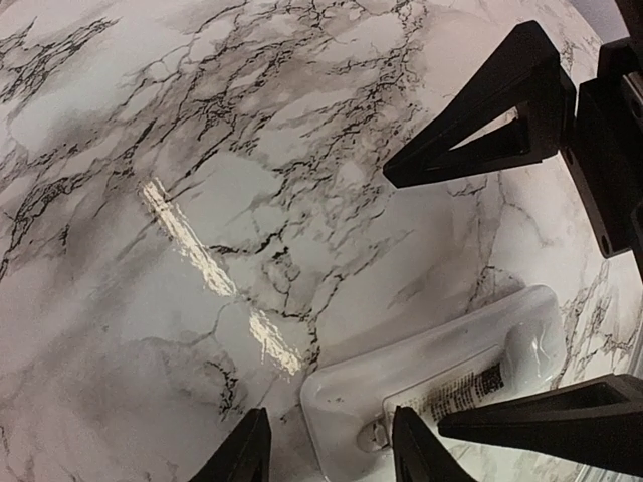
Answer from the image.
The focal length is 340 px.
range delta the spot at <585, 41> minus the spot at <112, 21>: 6.6 in
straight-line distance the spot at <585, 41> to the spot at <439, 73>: 13.0 in
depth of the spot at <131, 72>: 4.8 in
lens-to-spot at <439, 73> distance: 6.8 in
